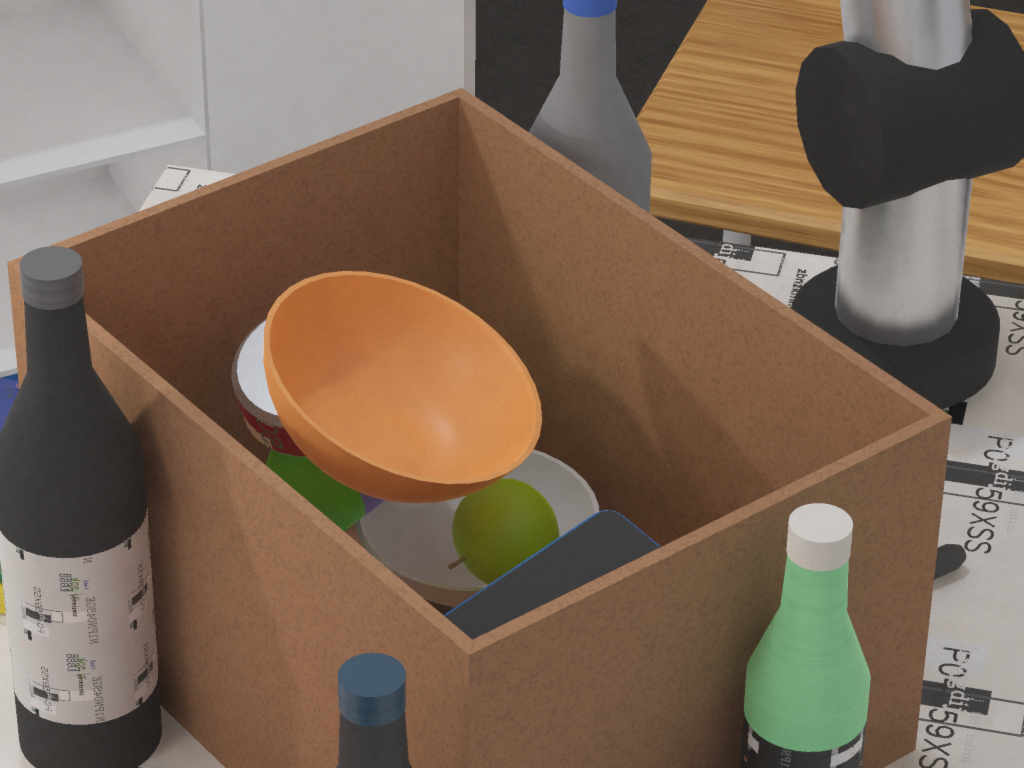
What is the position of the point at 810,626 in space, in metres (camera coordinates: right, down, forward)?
(0.141, 0.115, 1.557)

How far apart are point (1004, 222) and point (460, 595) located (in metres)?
1.12

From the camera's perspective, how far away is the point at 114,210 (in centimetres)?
326.6

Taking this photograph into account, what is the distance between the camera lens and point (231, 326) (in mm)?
1848

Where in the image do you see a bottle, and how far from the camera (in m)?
(809, 657), 1.563 m

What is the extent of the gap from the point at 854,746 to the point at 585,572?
0.16 m

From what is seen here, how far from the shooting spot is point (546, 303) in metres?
1.88

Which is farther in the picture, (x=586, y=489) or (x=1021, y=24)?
(x=1021, y=24)

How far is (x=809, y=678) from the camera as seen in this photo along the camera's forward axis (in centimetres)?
156.5

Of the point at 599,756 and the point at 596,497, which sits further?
the point at 596,497

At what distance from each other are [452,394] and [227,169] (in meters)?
1.27

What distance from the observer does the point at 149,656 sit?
1.71m

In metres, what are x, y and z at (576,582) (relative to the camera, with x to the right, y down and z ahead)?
(0.032, 0.099, 1.646)

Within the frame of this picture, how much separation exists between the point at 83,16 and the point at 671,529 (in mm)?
1476

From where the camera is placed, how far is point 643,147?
6.163 ft

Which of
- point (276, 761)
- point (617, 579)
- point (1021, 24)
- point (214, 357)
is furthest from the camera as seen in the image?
point (1021, 24)

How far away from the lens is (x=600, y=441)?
1.89 meters

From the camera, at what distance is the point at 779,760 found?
1592mm
